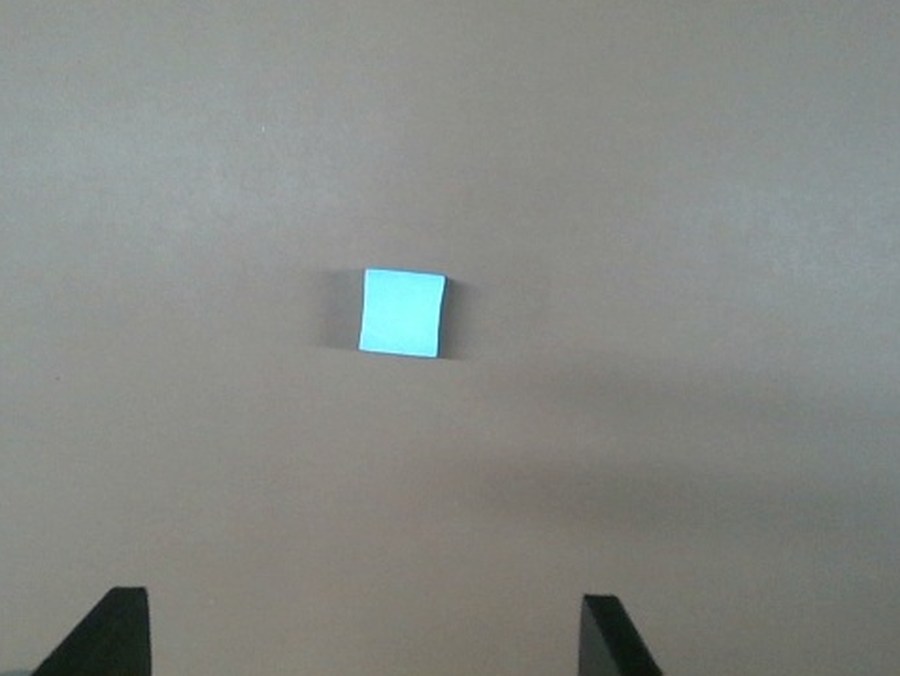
### Is the blue block seen at 404,312 less than 29 cm from the gripper's fingertips?
No

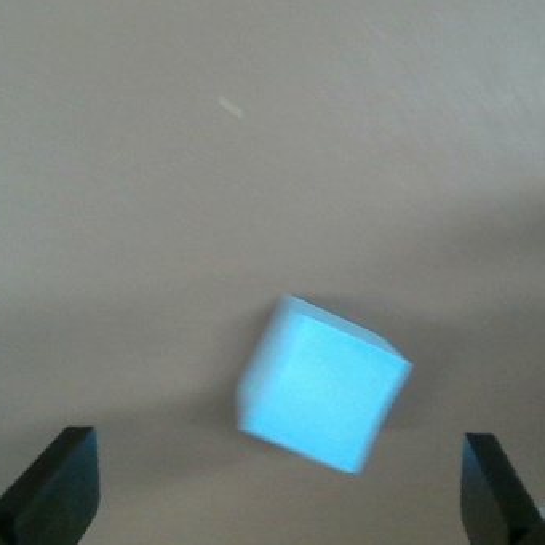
### Is the blue block seen at 322,382 less than 7 cm from the gripper's fingertips?
No

